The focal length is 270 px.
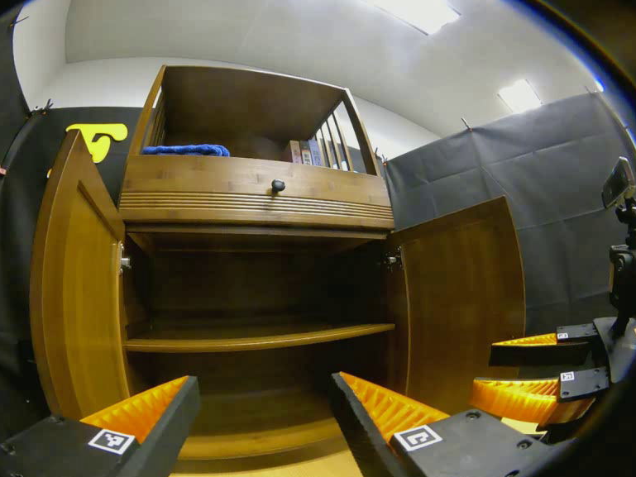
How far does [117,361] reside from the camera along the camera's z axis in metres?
0.24

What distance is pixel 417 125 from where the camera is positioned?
2.59 m

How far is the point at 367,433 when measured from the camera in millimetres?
73

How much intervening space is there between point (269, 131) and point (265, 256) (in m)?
0.55

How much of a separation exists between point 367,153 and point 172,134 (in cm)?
68.9

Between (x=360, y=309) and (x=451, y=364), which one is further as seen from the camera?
(x=360, y=309)

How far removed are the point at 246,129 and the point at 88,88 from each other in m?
1.03

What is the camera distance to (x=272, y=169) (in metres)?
0.51

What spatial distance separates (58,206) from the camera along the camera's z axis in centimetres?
10.9

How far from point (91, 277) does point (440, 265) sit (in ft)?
1.77

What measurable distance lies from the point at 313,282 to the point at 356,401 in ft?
2.38

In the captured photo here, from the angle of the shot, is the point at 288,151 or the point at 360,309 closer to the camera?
the point at 360,309

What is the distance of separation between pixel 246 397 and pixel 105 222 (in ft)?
2.29

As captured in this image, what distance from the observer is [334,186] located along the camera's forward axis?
560 millimetres

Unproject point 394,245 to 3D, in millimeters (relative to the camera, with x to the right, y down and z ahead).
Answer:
(174, 15, 586)

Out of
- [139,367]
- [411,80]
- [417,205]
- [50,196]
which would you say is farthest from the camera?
[411,80]

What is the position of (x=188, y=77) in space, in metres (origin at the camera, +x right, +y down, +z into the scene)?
(-0.344, -0.566, 0.588)

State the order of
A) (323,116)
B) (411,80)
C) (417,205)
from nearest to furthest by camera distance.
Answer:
(323,116), (417,205), (411,80)

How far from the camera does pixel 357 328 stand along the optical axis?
0.54 meters

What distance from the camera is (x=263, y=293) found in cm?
75.0

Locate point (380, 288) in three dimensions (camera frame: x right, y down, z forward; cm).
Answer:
(15.3, 13.1, 61.6)

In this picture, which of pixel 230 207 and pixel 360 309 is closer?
pixel 230 207

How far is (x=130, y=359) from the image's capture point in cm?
30.2
